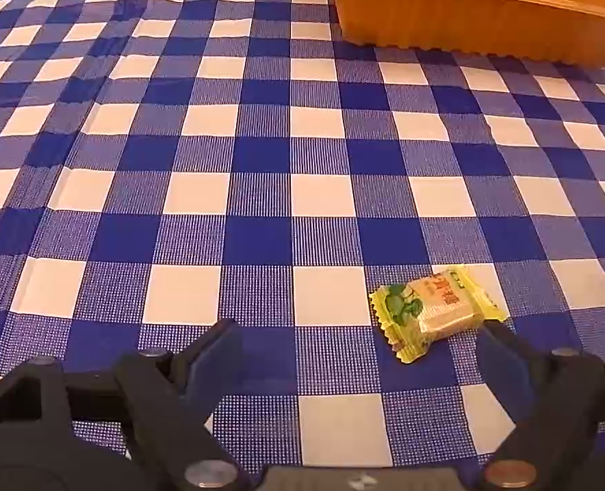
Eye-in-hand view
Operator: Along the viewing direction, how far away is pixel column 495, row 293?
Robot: Approx. 0.198 m
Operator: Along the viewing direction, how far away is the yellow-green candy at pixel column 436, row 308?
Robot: Approx. 0.178 m
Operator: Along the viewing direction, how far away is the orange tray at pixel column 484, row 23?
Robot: Approx. 0.302 m
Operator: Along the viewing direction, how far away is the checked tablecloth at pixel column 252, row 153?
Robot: Approx. 0.247 m
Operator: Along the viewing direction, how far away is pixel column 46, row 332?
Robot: Approx. 0.175 m
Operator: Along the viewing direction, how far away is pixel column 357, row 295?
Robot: Approx. 0.196 m
